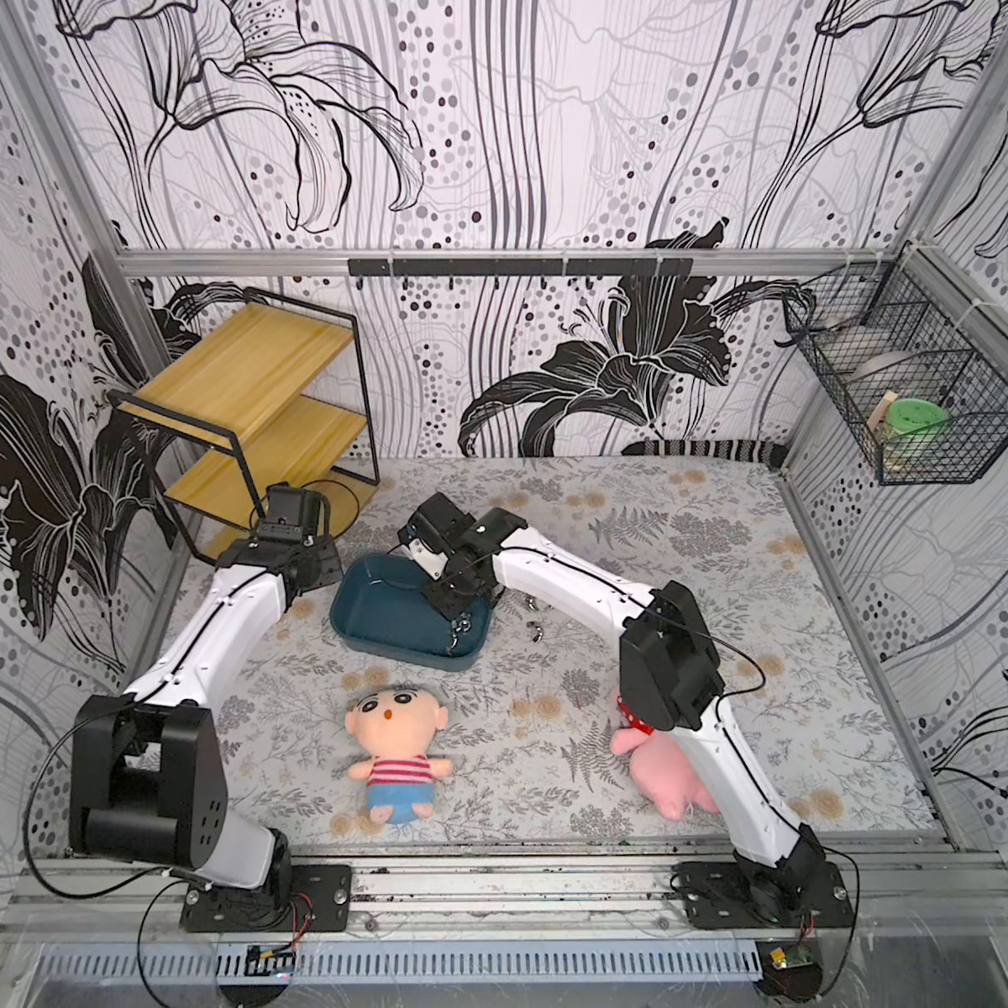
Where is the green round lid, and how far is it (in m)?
(905, 415), 0.814 m
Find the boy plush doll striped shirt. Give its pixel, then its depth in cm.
(396, 726), 81.6 cm
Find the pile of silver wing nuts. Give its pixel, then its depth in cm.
(460, 626), 98.7 cm
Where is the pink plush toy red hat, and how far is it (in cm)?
(663, 766), 78.1 cm
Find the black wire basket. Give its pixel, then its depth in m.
(930, 392), 0.828 m
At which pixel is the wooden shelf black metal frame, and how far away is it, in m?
(249, 406), 0.827 m
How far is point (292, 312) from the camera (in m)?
0.95
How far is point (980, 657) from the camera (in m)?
0.81
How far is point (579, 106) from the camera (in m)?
0.80
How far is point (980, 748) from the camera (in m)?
0.81
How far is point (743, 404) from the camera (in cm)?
118.5
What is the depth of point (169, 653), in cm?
50.0
